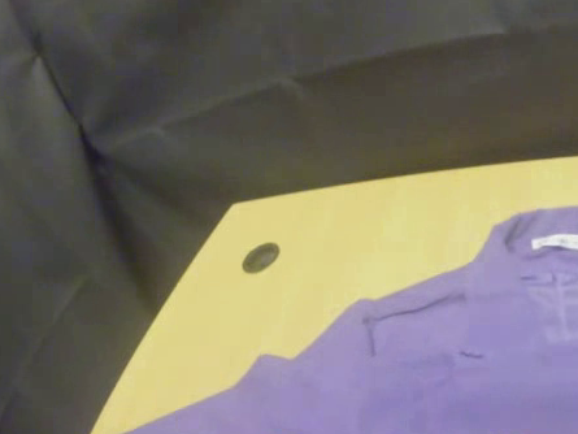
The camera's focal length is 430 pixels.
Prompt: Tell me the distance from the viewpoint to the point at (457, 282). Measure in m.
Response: 0.348 m

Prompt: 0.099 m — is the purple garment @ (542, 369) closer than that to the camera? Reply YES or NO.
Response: NO

